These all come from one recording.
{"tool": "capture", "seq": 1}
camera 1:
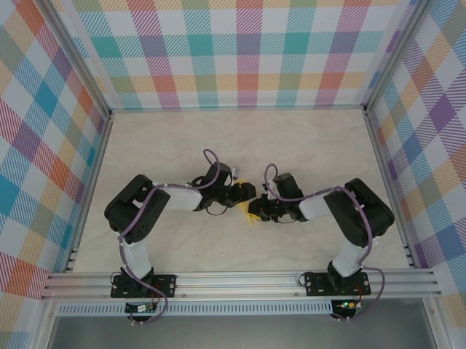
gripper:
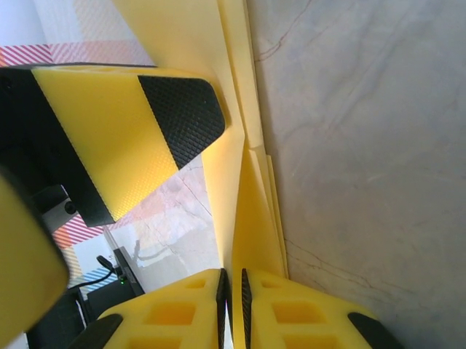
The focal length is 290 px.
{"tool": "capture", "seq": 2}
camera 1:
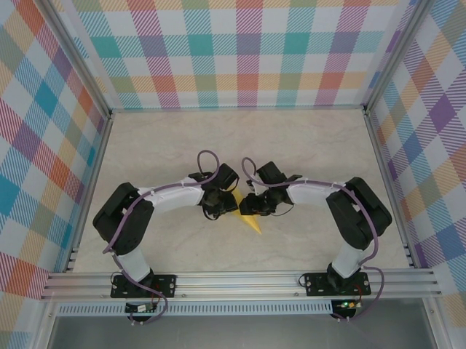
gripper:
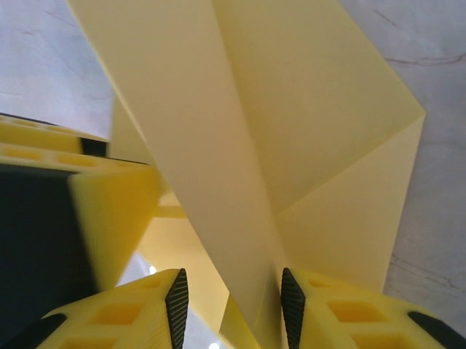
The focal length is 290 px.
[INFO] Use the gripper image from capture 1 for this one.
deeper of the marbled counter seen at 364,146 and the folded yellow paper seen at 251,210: The folded yellow paper.
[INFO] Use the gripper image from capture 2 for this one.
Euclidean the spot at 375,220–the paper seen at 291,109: 4.1 centimeters.
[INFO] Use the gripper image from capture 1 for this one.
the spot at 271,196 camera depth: 7.8 centimeters.
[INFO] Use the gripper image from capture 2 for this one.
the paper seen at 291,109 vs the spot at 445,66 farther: The paper seen at 291,109.
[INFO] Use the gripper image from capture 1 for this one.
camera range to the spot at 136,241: 30.9 centimeters.
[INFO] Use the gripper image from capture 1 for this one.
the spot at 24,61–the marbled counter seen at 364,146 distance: 67.6 centimeters.
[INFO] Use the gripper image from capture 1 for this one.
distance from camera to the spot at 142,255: 30.4 centimeters.
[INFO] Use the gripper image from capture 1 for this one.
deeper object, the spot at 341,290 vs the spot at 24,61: The spot at 24,61.
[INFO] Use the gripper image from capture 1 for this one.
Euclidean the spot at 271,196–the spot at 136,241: 26.5 centimeters.
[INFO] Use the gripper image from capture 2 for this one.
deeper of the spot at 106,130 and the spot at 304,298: The spot at 106,130.
